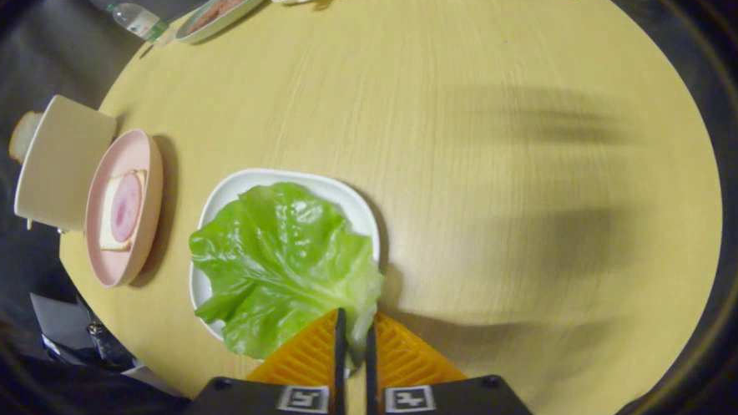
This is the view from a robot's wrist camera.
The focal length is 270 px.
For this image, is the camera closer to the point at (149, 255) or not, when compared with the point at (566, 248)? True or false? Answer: False.
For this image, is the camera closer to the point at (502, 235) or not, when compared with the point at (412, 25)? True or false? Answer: True.
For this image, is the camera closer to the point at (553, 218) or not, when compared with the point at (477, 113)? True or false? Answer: True.
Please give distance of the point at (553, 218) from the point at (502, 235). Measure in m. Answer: 0.035m.
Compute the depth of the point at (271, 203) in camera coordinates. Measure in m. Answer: 0.162m.
